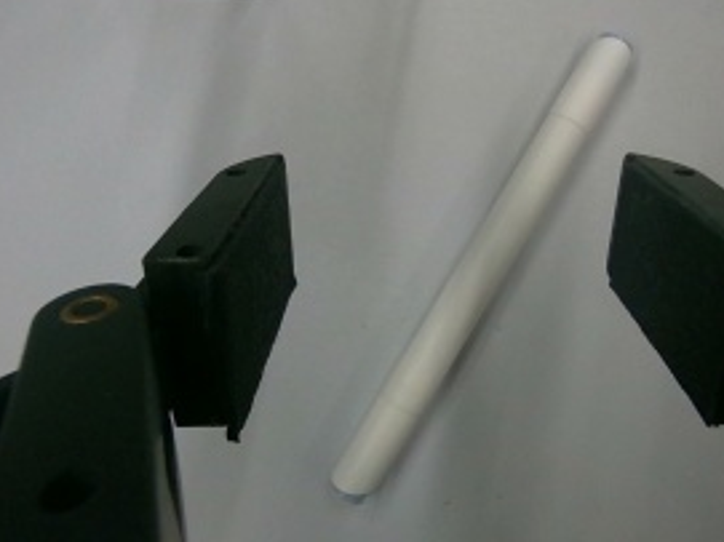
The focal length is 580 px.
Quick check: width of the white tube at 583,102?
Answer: 13 mm
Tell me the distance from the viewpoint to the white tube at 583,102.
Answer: 162 mm
